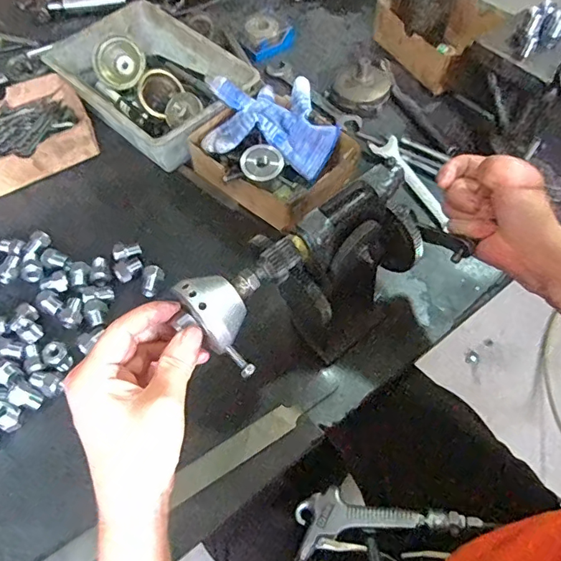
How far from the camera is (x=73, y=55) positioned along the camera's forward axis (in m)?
0.656

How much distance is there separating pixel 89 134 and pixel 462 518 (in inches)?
23.64

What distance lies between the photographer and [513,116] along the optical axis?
0.579 meters

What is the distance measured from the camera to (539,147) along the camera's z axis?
57.8 cm

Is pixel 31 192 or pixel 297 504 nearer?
pixel 297 504

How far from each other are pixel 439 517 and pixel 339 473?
107 millimetres

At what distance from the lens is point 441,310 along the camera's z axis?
0.511 meters

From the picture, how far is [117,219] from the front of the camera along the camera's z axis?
568 mm

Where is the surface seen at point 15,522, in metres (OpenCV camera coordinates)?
(-0.222, 0.203, 0.387)

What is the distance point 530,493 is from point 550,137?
38.7cm

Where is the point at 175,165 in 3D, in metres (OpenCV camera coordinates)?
(-0.134, -0.145, 0.608)

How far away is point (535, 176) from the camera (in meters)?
0.385

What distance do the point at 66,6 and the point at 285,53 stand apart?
0.371 meters

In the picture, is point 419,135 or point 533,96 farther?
point 419,135

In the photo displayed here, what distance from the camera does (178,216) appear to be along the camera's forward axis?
57.1 cm

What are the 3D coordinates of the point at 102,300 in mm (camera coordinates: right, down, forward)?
(-185, 21, 488)

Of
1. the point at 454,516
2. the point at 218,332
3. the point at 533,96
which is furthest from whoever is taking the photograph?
the point at 533,96

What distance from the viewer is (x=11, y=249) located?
52.3 cm

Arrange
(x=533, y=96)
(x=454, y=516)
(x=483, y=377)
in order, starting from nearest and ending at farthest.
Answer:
(x=454, y=516), (x=533, y=96), (x=483, y=377)

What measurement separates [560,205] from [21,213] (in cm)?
64.9

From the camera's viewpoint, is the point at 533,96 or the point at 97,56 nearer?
the point at 533,96

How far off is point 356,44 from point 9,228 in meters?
0.557

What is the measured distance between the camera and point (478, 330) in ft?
3.814
